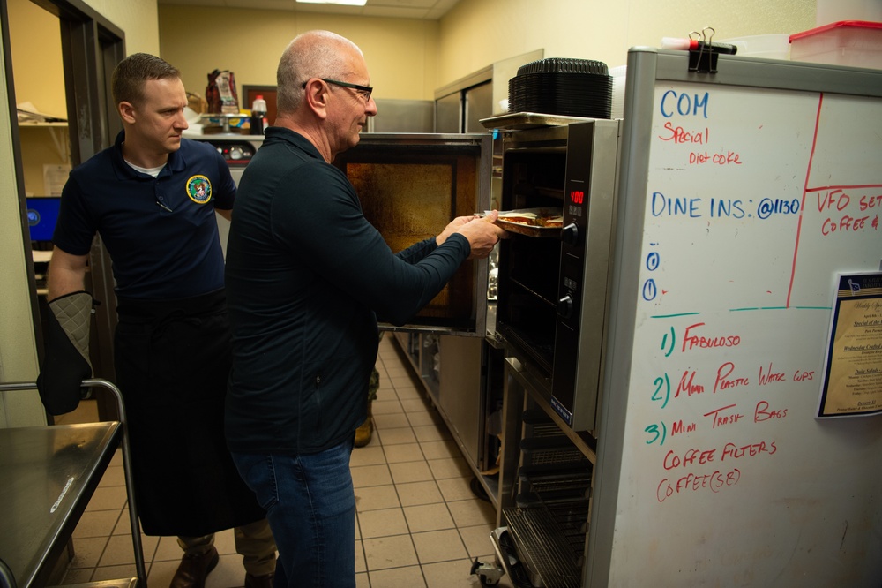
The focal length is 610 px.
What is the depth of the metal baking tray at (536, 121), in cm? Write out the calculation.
Opposite edges: (479, 120), (594, 119)
Real size ≈ 28.5 cm
Size in the image = √((594 - 479)² + (120 - 119)²) = 115 px
Distance = focal length · real size / size in the image = 610 · 28.5 / 115 = 151.2 cm
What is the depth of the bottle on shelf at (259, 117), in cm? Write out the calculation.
Opposite edges: (259, 95), (258, 134)
Real size ≈ 24.2 cm
Size in the image = √((259 - 258)² + (134 - 95)²) = 39 px
Distance = focal length · real size / size in the image = 610 · 24.2 / 39 = 378.5 cm
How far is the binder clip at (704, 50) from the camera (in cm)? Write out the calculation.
Opposite edges: (707, 26), (707, 73)
Real size ≈ 9.0 cm
Size in the image = 73 - 26 = 47 px
Distance = focal length · real size / size in the image = 610 · 9.0 / 47 = 116.8 cm
